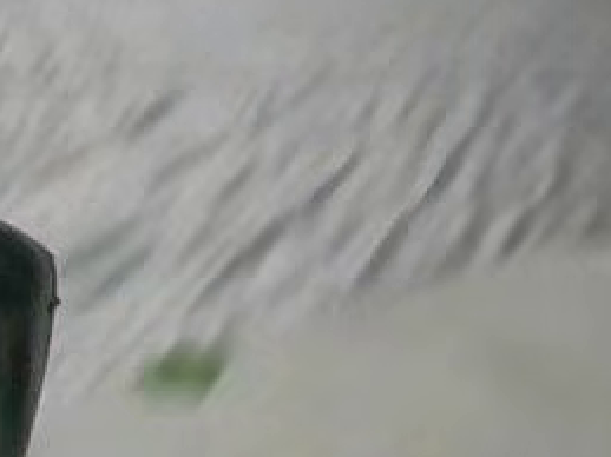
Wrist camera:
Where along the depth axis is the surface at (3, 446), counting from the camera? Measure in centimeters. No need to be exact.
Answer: About 9 centimeters.
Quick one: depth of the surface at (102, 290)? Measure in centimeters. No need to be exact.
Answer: 57 centimeters or so.
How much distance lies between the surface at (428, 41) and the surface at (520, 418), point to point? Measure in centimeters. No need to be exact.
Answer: ~67 centimeters
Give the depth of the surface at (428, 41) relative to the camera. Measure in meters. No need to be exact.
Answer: It's about 0.94 meters away.
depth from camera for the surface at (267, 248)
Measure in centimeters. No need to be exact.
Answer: It's 63 centimeters away.
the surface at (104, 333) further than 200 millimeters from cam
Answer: yes
